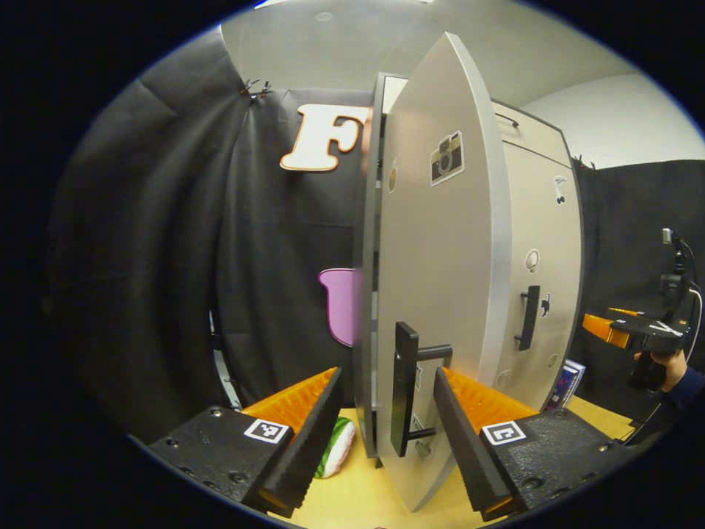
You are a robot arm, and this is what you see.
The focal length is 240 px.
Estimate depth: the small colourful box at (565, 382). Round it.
The camera is 37 cm from the small colourful box at (565, 382).
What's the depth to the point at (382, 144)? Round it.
Depth: 33 cm.
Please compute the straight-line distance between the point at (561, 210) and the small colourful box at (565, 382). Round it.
I'd say 55 cm.
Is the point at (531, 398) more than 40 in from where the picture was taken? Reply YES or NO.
NO
